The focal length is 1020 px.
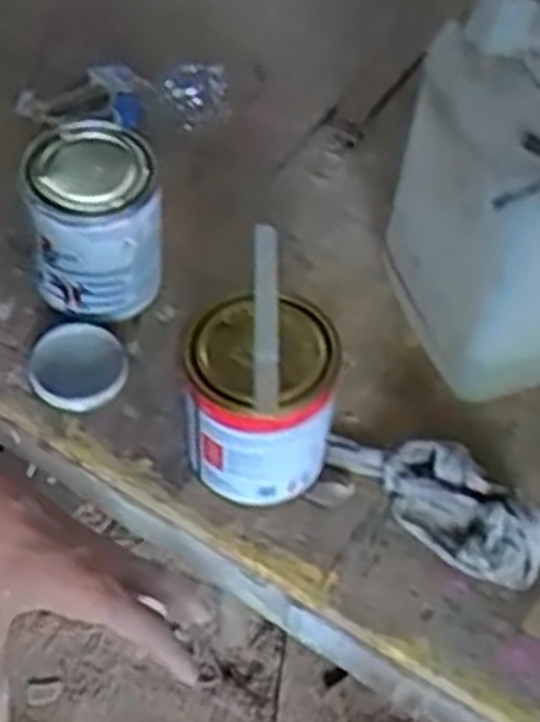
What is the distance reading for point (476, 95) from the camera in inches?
26.66

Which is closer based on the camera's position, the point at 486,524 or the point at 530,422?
the point at 486,524

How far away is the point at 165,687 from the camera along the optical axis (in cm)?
147.5

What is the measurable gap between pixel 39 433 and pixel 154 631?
282 millimetres

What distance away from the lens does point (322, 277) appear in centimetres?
89.3

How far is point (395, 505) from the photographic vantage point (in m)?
0.78

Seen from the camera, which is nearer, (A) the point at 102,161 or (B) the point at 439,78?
(B) the point at 439,78

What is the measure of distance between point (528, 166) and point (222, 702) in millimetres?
1059

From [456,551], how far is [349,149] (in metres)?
0.43

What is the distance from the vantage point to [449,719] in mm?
760

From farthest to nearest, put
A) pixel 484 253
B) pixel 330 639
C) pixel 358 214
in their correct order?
pixel 358 214 > pixel 330 639 > pixel 484 253

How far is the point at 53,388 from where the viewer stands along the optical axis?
80.1 centimetres

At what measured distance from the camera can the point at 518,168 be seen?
25.01 inches

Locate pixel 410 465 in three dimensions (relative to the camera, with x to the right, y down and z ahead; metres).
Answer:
(0.105, 0.079, 0.770)

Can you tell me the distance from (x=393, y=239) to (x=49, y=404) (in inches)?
12.12

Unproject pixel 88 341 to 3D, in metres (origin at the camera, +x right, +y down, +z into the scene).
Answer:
(-0.148, -0.016, 0.824)

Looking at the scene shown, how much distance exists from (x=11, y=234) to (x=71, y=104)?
0.20 m

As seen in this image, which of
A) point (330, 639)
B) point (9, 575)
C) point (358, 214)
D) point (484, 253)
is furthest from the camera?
point (358, 214)

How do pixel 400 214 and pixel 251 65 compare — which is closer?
pixel 400 214

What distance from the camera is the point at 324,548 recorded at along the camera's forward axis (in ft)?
2.48

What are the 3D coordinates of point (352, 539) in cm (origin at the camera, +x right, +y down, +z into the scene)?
(6.2, 13.5, 76.9)

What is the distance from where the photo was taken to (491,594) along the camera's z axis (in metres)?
0.74

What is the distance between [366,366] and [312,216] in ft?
0.51
